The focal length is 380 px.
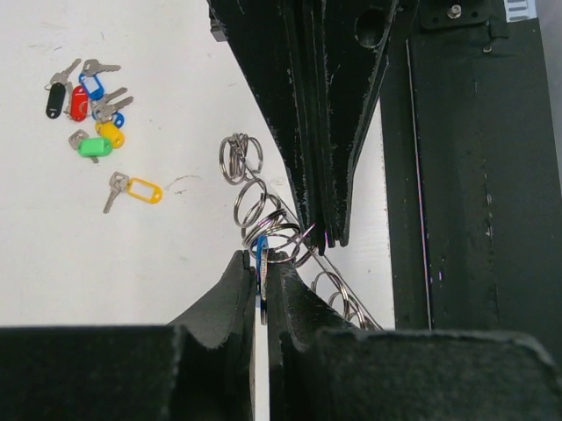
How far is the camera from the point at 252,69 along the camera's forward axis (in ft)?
0.349

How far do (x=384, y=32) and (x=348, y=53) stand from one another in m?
0.010

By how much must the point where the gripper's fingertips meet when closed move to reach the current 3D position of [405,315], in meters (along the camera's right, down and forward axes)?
(0.133, 0.088, 0.245)

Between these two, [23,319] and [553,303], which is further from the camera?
[23,319]

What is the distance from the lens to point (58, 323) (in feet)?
1.483

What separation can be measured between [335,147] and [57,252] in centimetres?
46.1

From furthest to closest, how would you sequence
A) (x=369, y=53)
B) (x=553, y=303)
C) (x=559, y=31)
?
(x=559, y=31) → (x=553, y=303) → (x=369, y=53)

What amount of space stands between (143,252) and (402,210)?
0.298 m

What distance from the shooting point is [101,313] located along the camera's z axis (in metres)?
0.445

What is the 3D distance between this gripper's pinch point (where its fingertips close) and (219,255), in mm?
290

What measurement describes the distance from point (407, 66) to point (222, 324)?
426mm

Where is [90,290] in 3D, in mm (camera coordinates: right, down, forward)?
(-230, 97, 451)

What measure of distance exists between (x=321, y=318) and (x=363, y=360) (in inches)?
2.00

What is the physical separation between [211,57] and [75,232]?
0.274 metres

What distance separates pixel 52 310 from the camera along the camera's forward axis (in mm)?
456

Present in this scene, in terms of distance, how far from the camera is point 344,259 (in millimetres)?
408

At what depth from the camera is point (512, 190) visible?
39.0 centimetres

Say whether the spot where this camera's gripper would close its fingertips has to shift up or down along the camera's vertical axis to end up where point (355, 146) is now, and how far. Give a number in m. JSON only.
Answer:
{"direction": "up", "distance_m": 0.040}

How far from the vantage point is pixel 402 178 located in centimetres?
41.3

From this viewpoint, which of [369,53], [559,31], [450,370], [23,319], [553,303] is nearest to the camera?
[450,370]

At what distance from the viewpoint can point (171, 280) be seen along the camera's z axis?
0.436 m

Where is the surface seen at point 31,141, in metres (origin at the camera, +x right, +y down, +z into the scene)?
(-0.331, -0.091, 0.491)

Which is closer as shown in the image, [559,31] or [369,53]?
[369,53]

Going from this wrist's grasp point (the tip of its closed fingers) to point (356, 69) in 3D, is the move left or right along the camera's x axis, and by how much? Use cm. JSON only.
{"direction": "right", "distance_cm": 2.6}

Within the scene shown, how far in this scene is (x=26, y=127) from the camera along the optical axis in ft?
1.626

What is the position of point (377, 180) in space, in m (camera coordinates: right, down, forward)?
(0.103, -0.033, 0.414)
